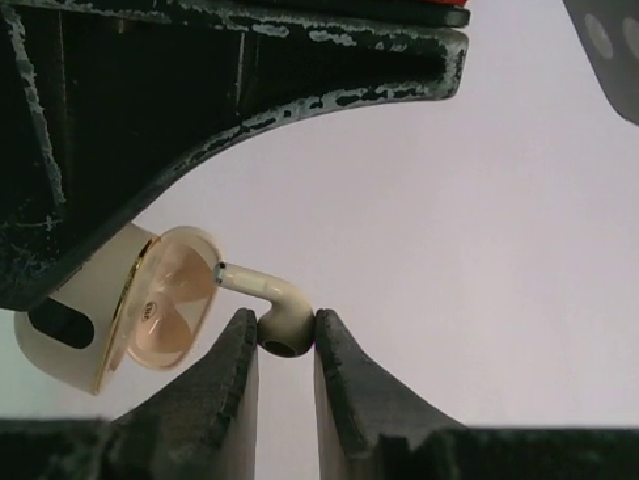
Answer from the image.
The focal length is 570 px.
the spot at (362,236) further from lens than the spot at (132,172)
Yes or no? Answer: Yes.
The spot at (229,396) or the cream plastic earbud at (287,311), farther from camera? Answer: The cream plastic earbud at (287,311).
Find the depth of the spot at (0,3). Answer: About 0.089 m.
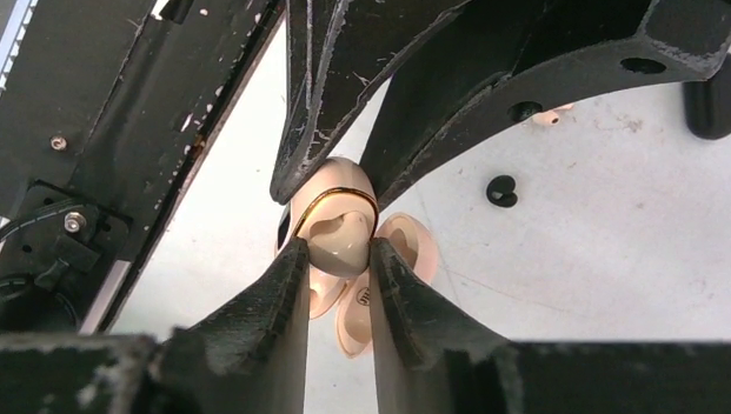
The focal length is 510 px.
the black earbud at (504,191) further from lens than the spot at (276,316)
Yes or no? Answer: Yes.
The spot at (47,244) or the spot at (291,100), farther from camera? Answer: The spot at (47,244).
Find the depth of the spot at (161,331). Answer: About 0.399 m.
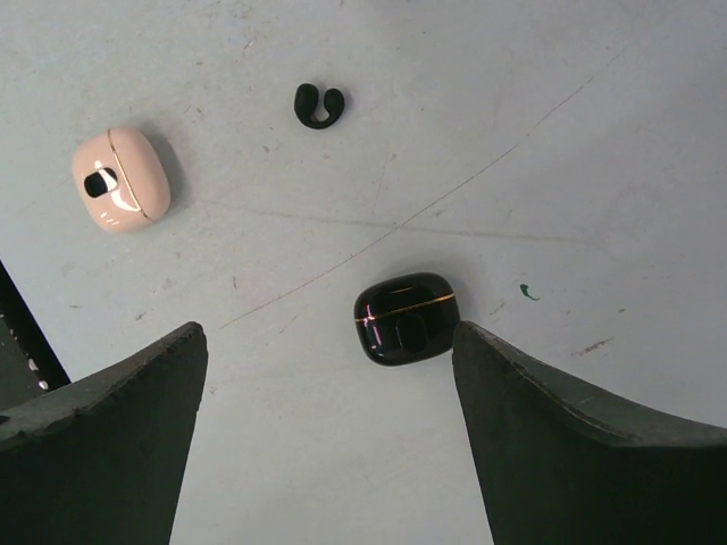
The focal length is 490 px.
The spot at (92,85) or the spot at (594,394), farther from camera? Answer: The spot at (92,85).
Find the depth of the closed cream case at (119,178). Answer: About 0.244 m.
